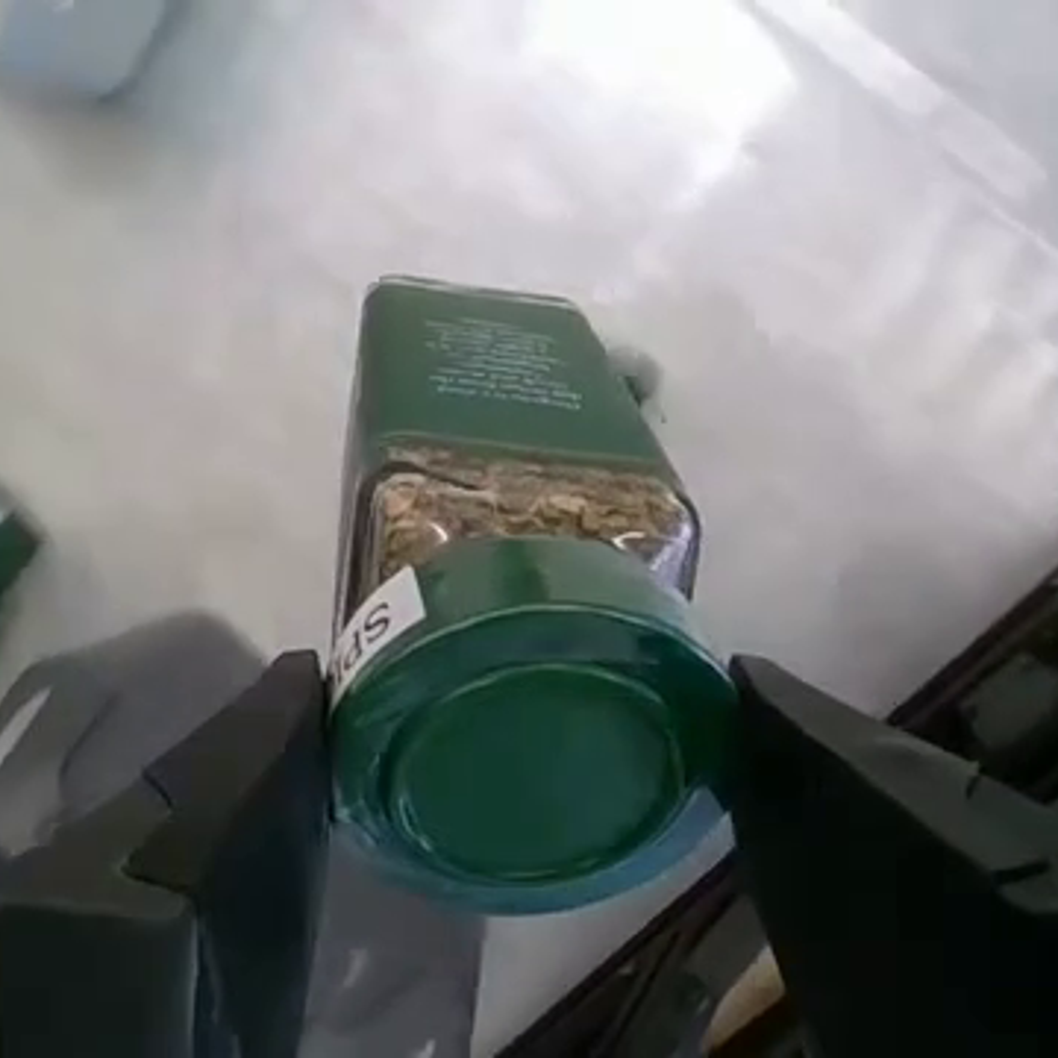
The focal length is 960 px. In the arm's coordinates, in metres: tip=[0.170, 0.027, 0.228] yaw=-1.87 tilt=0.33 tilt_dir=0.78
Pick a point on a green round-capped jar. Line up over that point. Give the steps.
Green round-capped jar: pixel (515, 589)
Going straight down, the gripper lands at: (531, 697)
Gap right in the picture ≈ 0.002 m
Gap up in the picture ≈ 0.017 m
Picture right, in the arm's axes = (cos(yaw), sin(yaw)) = (cos(-1.87), sin(-1.87)) = (-0.295, -0.956)
Picture up, in the arm's axes = (-sin(yaw), cos(yaw)) = (0.956, -0.295)
Move = gap right * picture right + gap up * picture up = 0.002 * (-0.295, -0.956) + 0.017 * (0.956, -0.295) = (0.016, -0.007) m
Target = tip + move = (0.170, 0.027) + (0.016, -0.007) = (0.186, 0.020) m
Length of the move = sqrt(0.016^2 + (-0.007)^2) = 0.017 m
Lined up before moving (within 0.02 m)? 0.017 < 0.02, so yes
